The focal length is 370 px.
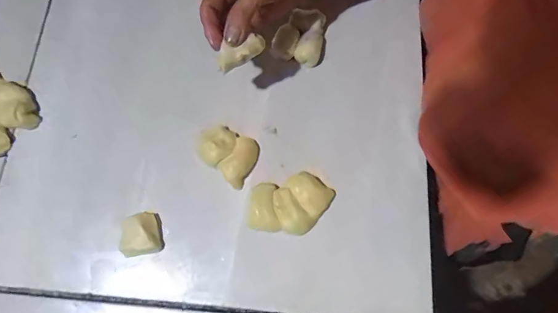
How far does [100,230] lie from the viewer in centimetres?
41.2

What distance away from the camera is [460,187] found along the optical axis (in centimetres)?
38.2

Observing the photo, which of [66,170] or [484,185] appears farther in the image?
[66,170]

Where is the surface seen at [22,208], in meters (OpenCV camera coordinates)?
(-0.295, 0.060, 0.416)

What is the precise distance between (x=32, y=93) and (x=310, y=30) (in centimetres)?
34.8

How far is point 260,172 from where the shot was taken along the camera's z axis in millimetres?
423

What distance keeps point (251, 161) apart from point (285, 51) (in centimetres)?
14.5

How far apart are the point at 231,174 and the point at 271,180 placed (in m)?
0.05

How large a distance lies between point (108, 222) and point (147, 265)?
6.8 centimetres

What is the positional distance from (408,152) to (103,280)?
0.37 meters

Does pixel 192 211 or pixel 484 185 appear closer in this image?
pixel 484 185

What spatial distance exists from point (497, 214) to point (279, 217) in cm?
21.6

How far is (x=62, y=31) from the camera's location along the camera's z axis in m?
0.46

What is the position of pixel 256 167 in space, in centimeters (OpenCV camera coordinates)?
(-2.6, 1.3, 42.2)

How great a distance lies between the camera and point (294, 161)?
1.430 feet

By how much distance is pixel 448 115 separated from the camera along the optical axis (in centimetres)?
36.5

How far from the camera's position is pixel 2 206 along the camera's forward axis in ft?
1.38

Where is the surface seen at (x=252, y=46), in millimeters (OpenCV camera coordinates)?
(-26, -107, 358)

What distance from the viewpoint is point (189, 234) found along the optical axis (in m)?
0.41

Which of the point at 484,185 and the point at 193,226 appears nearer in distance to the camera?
the point at 484,185

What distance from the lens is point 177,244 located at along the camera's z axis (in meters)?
0.41
